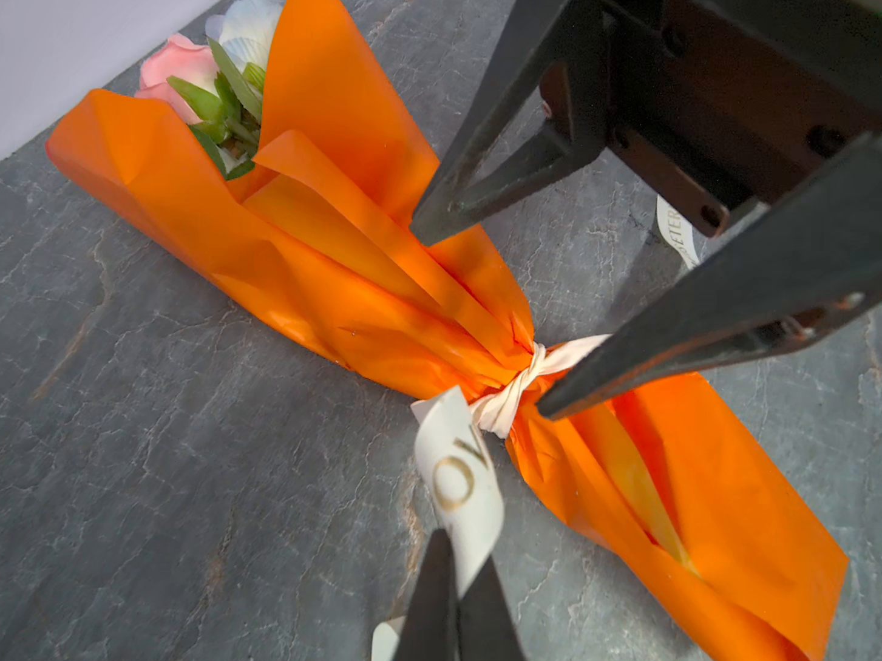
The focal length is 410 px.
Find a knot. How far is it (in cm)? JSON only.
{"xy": [492, 411], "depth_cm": 21.4}
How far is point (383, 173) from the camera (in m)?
0.228
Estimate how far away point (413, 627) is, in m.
0.065
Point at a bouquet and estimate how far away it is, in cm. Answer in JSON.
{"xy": [290, 170], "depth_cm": 16.2}
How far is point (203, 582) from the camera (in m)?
0.230
